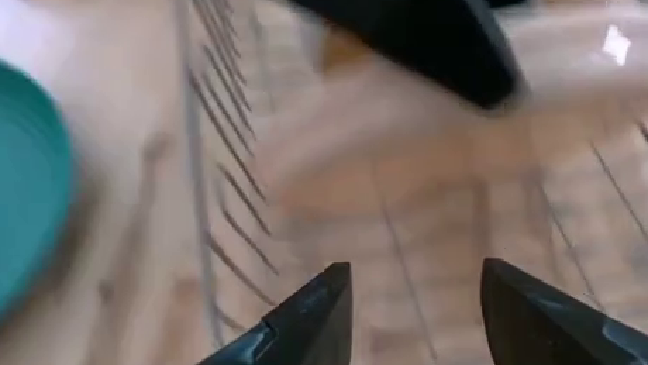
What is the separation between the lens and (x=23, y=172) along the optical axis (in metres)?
0.343

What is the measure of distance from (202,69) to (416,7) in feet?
1.073

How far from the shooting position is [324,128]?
13.6cm

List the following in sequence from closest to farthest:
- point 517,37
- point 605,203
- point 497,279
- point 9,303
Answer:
point 497,279
point 517,37
point 9,303
point 605,203

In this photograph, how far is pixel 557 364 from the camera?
6.6cm

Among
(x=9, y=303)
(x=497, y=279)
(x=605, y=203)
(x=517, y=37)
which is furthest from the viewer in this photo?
(x=605, y=203)

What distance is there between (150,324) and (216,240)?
2.66 inches

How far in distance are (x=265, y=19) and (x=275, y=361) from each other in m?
0.426

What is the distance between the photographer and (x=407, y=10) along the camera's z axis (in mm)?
111

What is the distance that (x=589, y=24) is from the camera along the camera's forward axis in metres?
0.119

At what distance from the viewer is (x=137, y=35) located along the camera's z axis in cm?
42.7

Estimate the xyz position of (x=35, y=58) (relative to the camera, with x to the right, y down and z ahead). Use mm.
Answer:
(-240, -103, 410)

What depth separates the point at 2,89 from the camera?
36.9cm

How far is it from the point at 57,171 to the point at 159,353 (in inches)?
5.79

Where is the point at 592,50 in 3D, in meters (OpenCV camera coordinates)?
(0.072, -0.036, 0.118)

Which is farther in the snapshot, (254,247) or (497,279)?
(254,247)

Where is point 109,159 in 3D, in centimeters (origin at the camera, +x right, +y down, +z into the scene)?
(-15.9, -1.6, 35.5)

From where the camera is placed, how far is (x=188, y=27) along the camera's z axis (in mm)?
435

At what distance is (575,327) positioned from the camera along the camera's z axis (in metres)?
0.064

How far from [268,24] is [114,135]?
0.172m

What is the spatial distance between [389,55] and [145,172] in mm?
275

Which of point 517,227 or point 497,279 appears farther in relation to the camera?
point 517,227

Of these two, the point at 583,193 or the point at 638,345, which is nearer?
the point at 638,345
